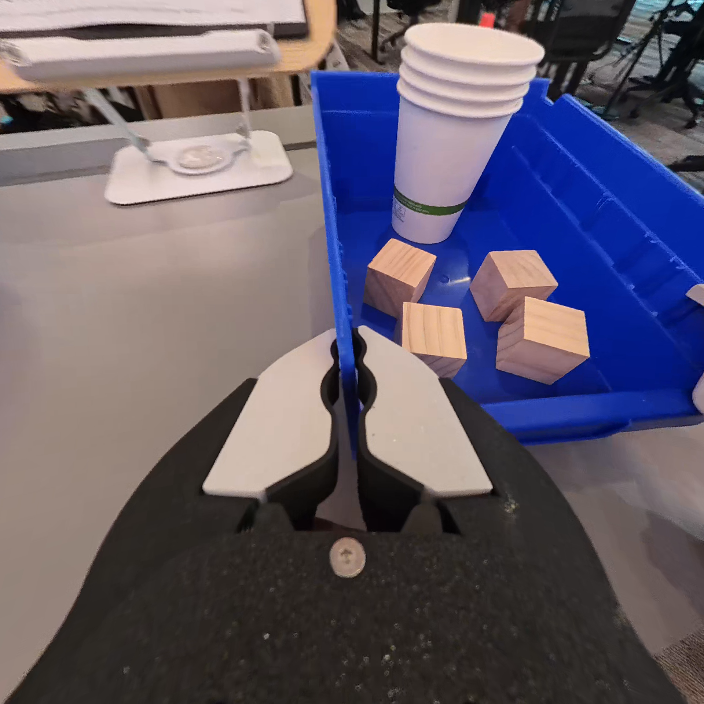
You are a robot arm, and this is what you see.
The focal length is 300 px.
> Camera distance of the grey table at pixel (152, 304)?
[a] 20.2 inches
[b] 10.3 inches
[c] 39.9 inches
[b]
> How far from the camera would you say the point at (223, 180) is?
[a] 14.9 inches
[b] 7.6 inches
[a]
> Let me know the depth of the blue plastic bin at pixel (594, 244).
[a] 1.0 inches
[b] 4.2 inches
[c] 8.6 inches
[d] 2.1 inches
[c]
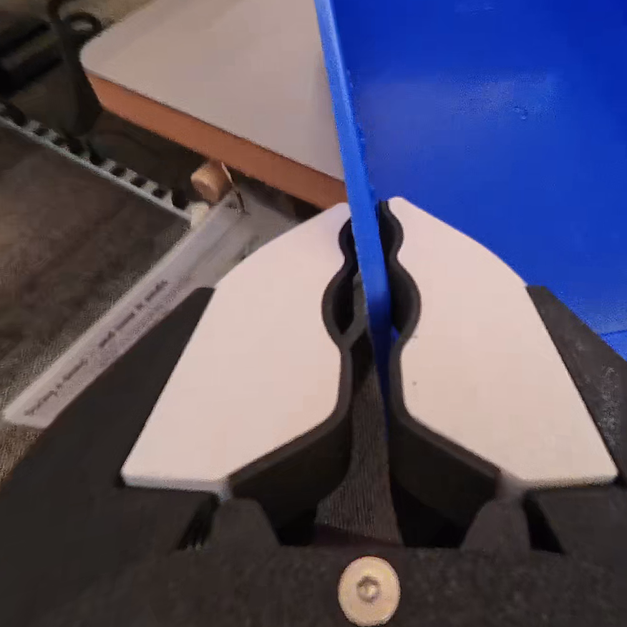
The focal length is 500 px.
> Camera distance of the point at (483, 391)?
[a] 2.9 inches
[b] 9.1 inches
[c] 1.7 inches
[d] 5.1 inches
[a]
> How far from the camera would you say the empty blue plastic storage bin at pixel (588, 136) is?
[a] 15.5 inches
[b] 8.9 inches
[b]
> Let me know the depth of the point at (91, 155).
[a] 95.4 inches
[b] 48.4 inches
[b]
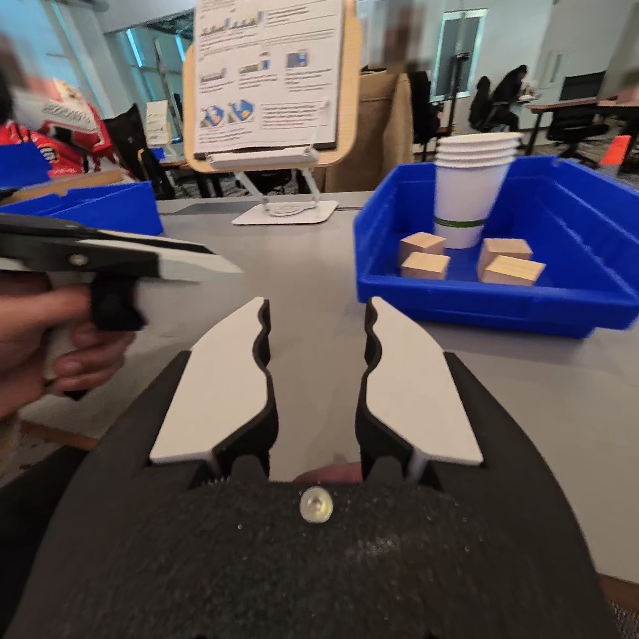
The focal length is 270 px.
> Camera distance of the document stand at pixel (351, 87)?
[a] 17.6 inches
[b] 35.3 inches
[a]
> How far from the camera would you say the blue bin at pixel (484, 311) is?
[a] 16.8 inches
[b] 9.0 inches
[b]
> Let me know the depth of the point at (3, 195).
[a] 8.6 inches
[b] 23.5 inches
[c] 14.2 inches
[b]
